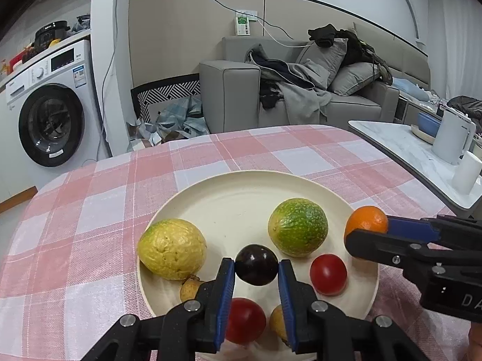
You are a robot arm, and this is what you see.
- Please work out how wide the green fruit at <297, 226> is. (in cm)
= 4.4
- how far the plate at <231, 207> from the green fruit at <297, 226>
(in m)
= 0.090
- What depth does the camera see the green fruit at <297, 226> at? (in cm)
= 15.1
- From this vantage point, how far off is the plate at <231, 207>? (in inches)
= 8.7
